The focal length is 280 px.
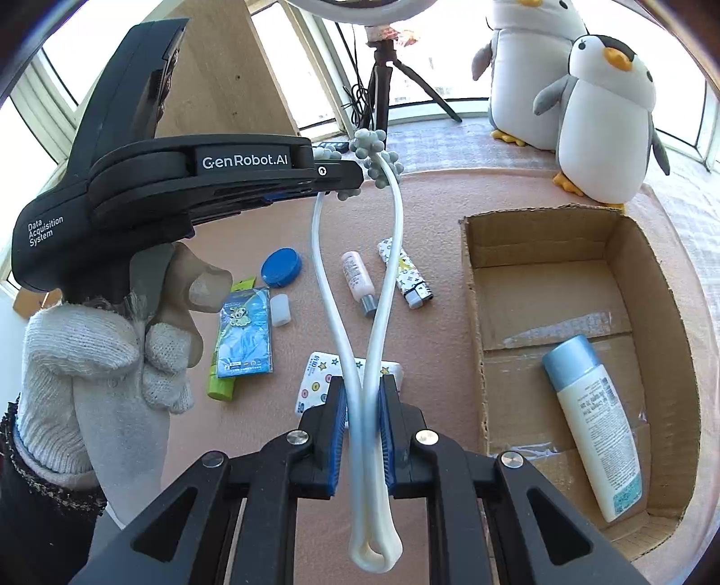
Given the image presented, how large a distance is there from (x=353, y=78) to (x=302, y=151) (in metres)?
0.41

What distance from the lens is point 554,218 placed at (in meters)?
0.18

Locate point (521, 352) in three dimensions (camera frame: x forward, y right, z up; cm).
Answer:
(19.1, 12.5, -3.1)

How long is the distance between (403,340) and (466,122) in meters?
0.40

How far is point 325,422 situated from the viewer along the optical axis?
0.09 metres

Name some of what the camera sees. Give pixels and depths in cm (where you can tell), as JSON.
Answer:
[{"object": "open cardboard box", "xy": [472, 292], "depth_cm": 16.1}, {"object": "white two-armed massager", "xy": [335, 315]}, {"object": "pink tube", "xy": [357, 281], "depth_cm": 25.3}, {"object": "lotion bottle", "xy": [594, 423]}, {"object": "blue round lid", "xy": [281, 267], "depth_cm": 30.4}, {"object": "patterned lighter", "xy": [411, 279], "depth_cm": 24.5}]

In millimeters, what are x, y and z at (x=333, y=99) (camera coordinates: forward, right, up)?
(369, -47, 362)

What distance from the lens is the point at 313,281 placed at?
29.5 centimetres

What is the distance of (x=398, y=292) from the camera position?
10.07 inches

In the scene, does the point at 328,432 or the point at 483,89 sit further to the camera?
the point at 483,89

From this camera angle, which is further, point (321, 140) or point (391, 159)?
point (321, 140)

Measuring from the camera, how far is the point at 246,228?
1.286 feet

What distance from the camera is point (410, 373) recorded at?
21.8 cm

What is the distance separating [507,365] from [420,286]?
100mm

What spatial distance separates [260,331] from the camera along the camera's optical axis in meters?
0.27

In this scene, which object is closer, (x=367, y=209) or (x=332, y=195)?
(x=367, y=209)

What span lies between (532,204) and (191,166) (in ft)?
1.05

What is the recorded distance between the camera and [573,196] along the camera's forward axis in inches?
9.50
